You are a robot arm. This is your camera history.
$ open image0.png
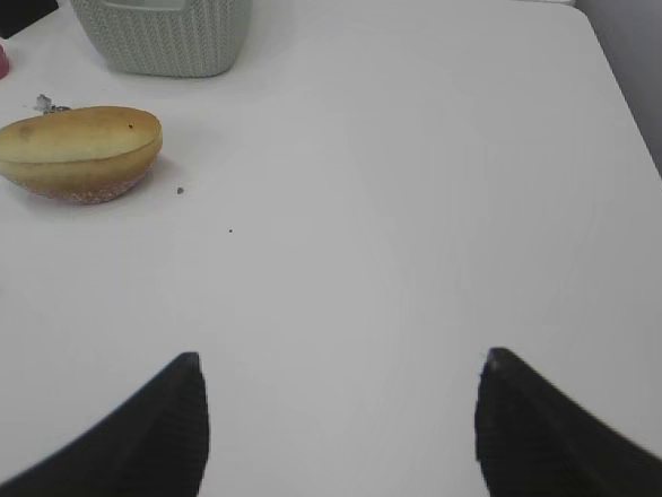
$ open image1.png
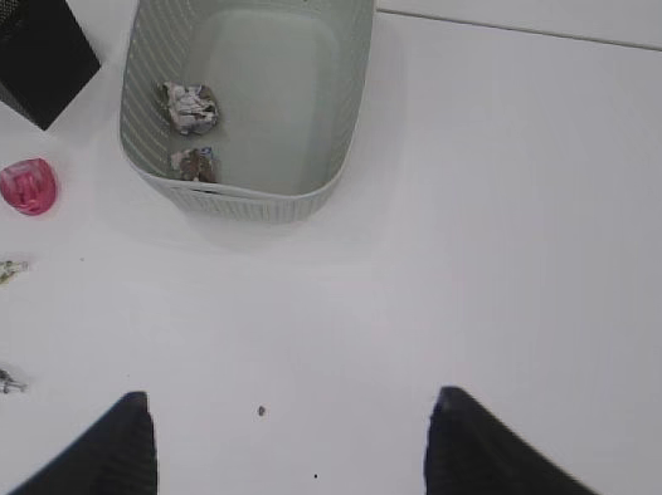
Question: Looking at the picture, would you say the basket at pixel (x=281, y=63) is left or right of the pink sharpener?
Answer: right

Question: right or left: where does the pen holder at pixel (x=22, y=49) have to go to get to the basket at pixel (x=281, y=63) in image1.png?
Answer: right

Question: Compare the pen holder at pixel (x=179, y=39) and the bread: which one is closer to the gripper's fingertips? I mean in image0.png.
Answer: bread

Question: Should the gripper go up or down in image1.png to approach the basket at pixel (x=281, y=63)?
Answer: up

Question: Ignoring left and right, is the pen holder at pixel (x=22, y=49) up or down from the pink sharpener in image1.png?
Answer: up

